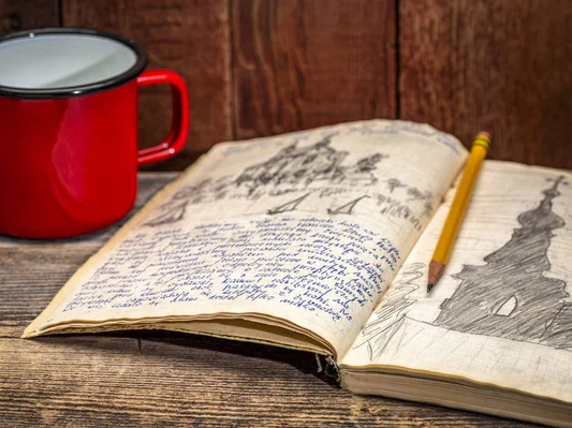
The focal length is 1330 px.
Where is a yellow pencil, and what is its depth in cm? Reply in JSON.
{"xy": [457, 209], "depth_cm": 58.4}
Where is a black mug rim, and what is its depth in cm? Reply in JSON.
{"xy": [49, 91], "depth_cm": 57.1}
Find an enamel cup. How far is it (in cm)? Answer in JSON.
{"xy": [58, 129], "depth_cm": 58.1}
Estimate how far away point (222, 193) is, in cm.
62.6
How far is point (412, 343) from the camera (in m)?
0.502
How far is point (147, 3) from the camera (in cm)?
68.9
